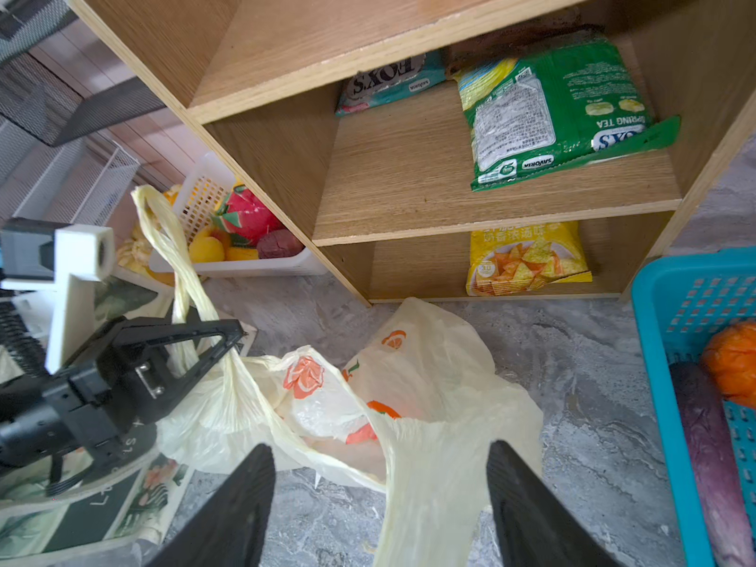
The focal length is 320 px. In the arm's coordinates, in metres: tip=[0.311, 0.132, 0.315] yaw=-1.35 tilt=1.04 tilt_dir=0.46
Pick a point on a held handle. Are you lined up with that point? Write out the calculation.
Held handle: at (177, 274)
Where the gripper would land if lowered straight down: (482, 467)
Gap right in the picture ~ -0.171 m
Gap up in the picture ~ 0.117 m
Picture right, in the arm's axes = (cos(yaw), sin(yaw)) = (cos(-1.35), sin(-1.35)) = (0.219, -0.976)
Picture up, in the arm's axes = (-sin(yaw), cos(yaw)) = (0.976, 0.219)
Move = gap right * picture right + gap up * picture up = -0.171 * (0.219, -0.976) + 0.117 * (0.976, 0.219) = (0.077, 0.193) m
Target = tip + move = (0.311, 0.132) + (0.077, 0.193) = (0.388, 0.325) m
Distance to move = sqrt(0.077**2 + 0.193**2) = 0.208 m
Lined up (within 0.02 m)? 0.208 >= 0.02, so no
